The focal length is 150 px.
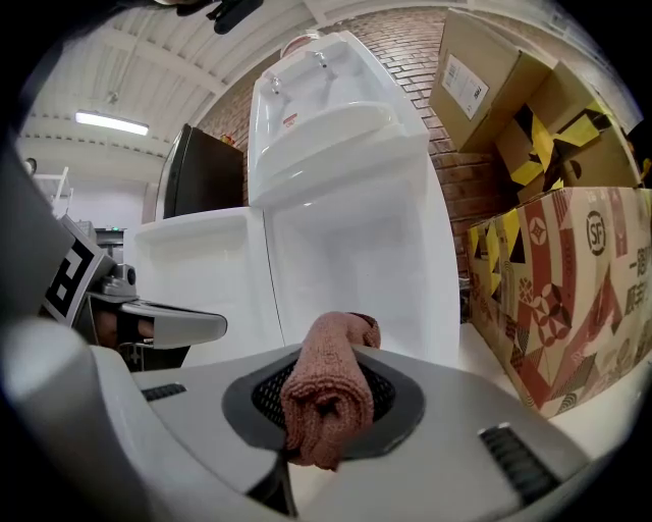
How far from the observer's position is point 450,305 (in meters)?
0.162

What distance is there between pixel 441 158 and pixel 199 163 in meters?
1.031

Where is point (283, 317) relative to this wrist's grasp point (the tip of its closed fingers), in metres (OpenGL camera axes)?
(-0.070, -0.051, -0.159)

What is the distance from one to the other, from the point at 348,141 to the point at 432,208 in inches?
5.38

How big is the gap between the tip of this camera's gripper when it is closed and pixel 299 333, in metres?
0.202

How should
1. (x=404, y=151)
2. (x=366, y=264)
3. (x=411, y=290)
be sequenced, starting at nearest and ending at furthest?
(x=404, y=151), (x=411, y=290), (x=366, y=264)

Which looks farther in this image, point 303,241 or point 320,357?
point 303,241

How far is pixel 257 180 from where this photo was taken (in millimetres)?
240

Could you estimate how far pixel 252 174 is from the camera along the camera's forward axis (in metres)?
0.251

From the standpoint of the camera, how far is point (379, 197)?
236 mm

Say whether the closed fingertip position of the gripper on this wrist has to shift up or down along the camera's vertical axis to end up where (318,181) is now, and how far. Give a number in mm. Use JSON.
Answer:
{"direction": "up", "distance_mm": 176}

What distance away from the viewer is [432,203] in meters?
0.169

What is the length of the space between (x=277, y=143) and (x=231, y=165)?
81.9cm

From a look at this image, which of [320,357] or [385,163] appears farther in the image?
[385,163]

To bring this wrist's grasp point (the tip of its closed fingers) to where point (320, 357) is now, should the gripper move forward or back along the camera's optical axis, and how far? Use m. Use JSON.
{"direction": "back", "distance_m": 0.044}

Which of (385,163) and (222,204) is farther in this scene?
(222,204)

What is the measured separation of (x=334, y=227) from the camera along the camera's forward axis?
382mm

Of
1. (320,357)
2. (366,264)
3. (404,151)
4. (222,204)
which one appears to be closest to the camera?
(320,357)

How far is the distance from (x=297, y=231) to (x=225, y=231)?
0.148 m

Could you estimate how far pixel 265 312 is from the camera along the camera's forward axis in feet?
0.825

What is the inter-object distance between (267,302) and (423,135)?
33.3 centimetres

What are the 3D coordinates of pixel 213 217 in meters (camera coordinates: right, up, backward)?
(-0.202, 0.076, -0.235)

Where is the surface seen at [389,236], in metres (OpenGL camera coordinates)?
(0.149, 0.057, -0.344)

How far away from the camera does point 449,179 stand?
0.411 m

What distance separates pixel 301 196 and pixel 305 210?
25mm

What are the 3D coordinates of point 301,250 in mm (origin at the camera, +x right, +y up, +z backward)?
(-55, 21, -331)

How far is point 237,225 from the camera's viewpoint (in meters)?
0.271
